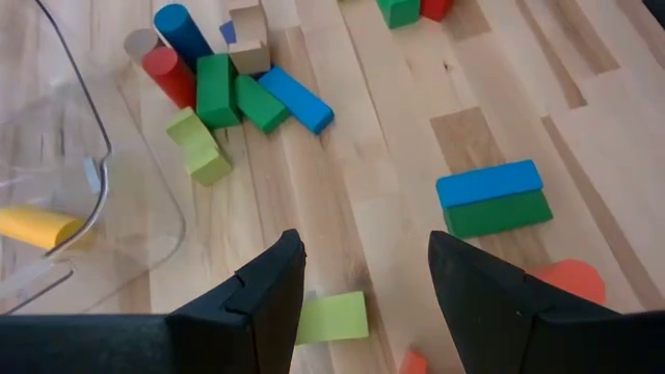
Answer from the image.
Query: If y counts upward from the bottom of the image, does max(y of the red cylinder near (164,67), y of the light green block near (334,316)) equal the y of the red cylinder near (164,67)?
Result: yes
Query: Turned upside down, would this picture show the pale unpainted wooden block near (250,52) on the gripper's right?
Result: yes
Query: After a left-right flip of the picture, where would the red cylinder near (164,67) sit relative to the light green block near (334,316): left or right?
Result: right
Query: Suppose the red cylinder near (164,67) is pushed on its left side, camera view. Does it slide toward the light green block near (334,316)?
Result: yes
